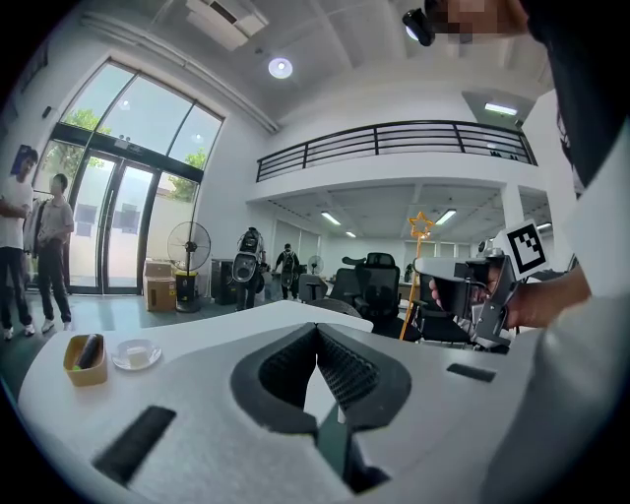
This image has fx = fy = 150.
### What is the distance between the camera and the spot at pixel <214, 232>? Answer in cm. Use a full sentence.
The spot at pixel <214, 232> has a depth from the camera of 309.5 cm.

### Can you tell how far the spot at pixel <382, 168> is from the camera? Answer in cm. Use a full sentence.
Along the camera's viewing axis, the spot at pixel <382, 168> is 221.4 cm out.

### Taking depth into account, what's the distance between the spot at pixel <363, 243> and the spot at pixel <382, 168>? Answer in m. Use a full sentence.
A straight line from the spot at pixel <363, 243> to the spot at pixel <382, 168> would be 4.142 m long.

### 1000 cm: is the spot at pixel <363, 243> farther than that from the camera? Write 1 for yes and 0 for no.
0

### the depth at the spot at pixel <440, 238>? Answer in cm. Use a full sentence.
The depth of the spot at pixel <440, 238> is 497.2 cm.

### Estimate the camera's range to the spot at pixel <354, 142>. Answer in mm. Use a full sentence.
The camera is separated from the spot at pixel <354, 142> by 2668 mm.

